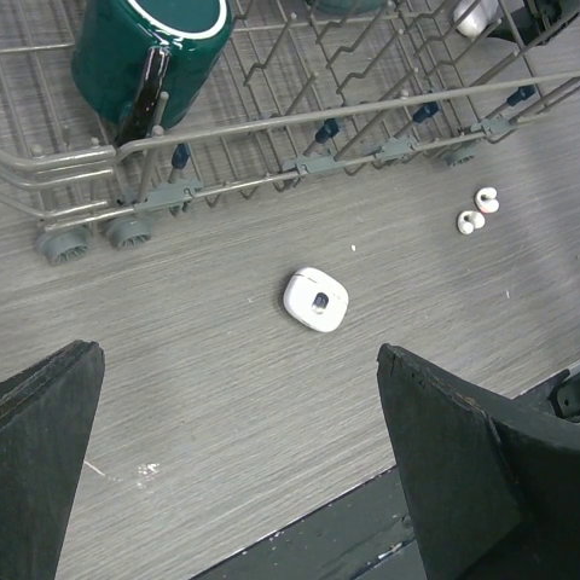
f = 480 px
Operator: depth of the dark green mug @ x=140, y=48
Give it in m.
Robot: 0.267 meters
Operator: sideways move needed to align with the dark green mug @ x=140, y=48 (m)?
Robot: 0.057 meters to the left
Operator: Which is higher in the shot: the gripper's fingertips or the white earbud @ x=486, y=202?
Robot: The white earbud @ x=486, y=202
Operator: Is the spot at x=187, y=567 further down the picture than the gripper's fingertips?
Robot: Yes
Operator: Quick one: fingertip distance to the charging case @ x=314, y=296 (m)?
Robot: 0.237 meters
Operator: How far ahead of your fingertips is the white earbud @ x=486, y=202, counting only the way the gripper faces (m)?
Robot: 0.299 meters
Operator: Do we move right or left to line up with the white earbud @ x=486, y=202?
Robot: Right
